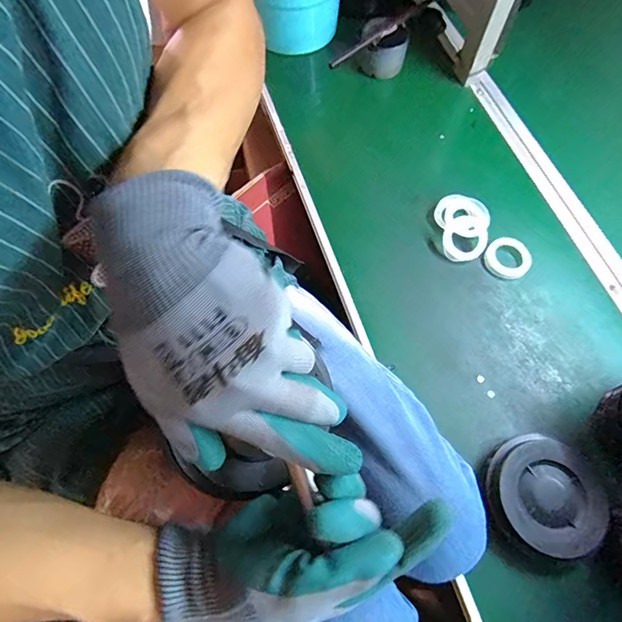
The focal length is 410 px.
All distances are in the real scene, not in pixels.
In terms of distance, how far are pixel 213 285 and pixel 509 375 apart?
425mm

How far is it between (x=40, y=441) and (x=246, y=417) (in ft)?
0.914

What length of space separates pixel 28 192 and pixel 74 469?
0.948ft

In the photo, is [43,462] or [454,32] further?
[454,32]

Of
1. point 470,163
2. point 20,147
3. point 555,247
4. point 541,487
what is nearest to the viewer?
point 20,147

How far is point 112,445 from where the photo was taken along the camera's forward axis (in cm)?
37.5

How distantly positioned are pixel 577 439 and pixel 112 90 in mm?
526

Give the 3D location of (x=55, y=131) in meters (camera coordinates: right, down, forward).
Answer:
(-0.126, -0.088, 0.203)

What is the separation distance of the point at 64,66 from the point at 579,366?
22.21 inches

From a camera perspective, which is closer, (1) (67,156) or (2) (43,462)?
(1) (67,156)

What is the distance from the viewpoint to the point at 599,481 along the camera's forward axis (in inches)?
16.65

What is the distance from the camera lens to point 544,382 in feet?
1.602

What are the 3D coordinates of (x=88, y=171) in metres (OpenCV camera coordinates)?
(-0.120, -0.075, 0.222)

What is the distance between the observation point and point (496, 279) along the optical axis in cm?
53.9

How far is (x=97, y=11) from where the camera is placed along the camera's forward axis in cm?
18.3

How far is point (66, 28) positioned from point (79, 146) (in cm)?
5.3

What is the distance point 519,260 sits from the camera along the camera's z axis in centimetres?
54.4

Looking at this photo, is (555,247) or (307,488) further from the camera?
(555,247)

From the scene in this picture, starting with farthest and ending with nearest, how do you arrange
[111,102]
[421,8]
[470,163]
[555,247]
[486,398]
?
[421,8], [470,163], [555,247], [486,398], [111,102]

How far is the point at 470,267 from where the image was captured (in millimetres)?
548

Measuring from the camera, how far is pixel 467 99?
0.682m

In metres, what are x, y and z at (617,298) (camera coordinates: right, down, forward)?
(0.405, -0.016, 0.537)

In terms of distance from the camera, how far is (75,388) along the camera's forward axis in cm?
36.4
